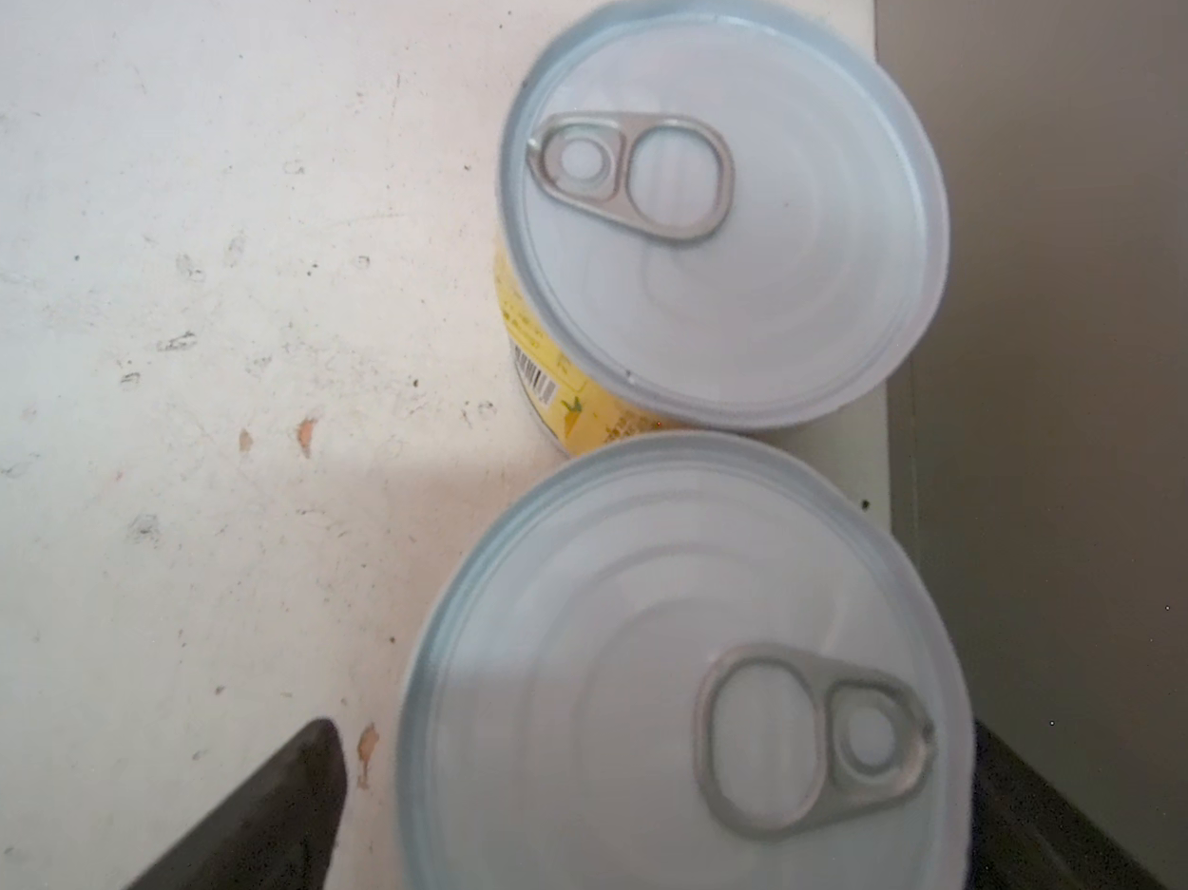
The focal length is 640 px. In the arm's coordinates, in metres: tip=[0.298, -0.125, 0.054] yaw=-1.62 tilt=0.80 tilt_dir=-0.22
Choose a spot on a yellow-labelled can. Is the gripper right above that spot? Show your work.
Yellow-labelled can: pixel (726, 233)
Where the gripper would land: (630, 766)
Error right in the image ≈ 0.013 m
Error up in the image ≈ 0.075 m
Image right, in the arm's axes = (cos(yaw), sin(yaw)) = (cos(-1.62), sin(-1.62)) = (-0.049, -0.999)
Image up, in the arm's axes = (-sin(yaw), cos(yaw)) = (0.999, -0.049)
Move = error right · image right + error up · image up = 0.013 · (-0.049, -0.999) + 0.075 · (0.999, -0.049) = (0.074, -0.017) m
New position = tip + move = (0.298, -0.125) + (0.074, -0.017) = (0.372, -0.142) m
Length of the move = √(0.074² + (-0.017)²) = 0.076 m
Lined up (within 0.02 m)? 0.076 ≥ 0.02, so no
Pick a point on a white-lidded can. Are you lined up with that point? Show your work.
White-lidded can: pixel (607, 627)
Where the gripper would land: (630, 766)
Error right in the image ≈ -0.007 m
Error up in the image ≈ 0.019 m
Image right, in the arm's axes = (cos(yaw), sin(yaw)) = (cos(-1.62), sin(-1.62)) = (-0.049, -0.999)
Image up, in the arm's axes = (-sin(yaw), cos(yaw)) = (0.999, -0.049)
Move = error right · image right + error up · image up = -0.007 · (-0.049, -0.999) + 0.019 · (0.999, -0.049) = (0.019, 0.006) m
New position = tip + move = (0.298, -0.125) + (0.019, 0.006) = (0.317, -0.119) m
Length of the move = √(0.019² + 0.006²) = 0.01992 m
Lined up (within 0.02 m)? 0.01992 < 0.02, so yes
